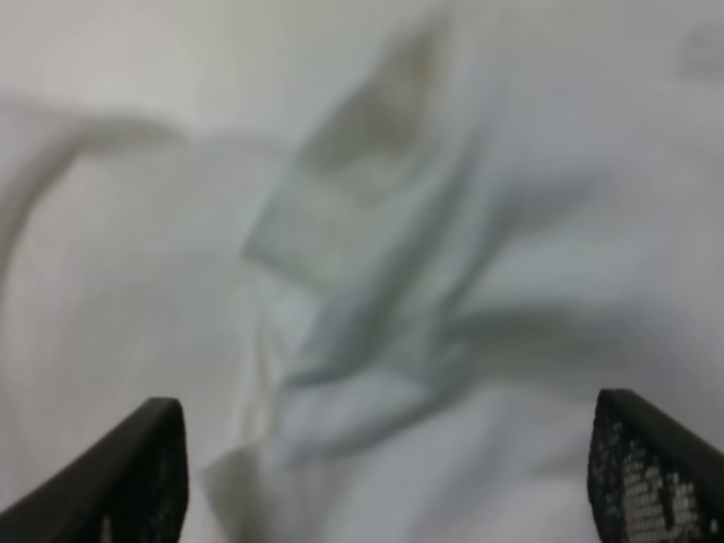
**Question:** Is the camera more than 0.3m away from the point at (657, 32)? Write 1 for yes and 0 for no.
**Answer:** 0

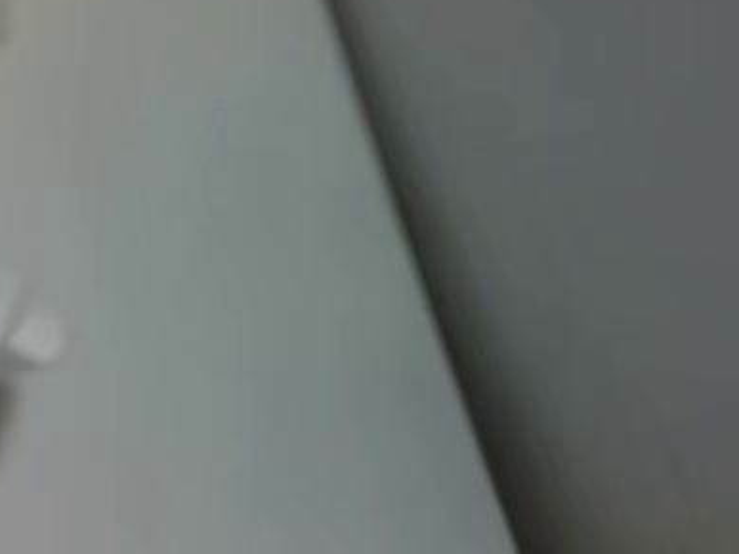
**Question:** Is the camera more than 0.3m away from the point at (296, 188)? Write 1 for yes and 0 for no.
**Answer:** 1

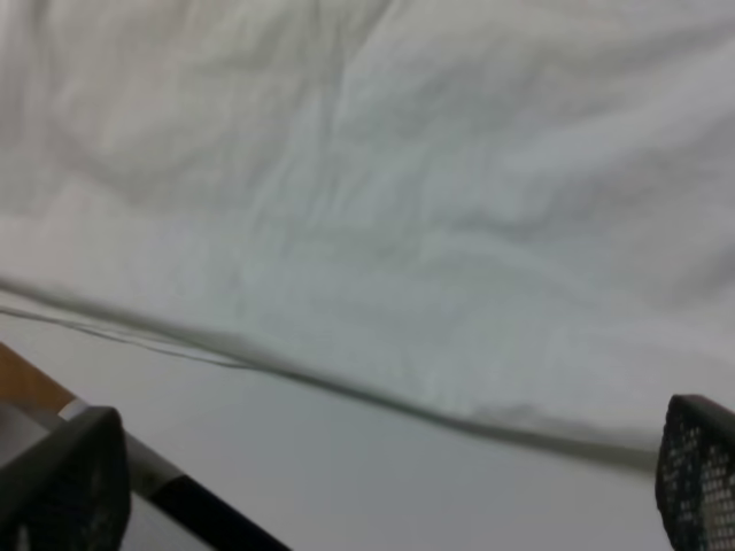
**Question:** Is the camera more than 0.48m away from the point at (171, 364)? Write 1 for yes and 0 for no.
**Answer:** 0

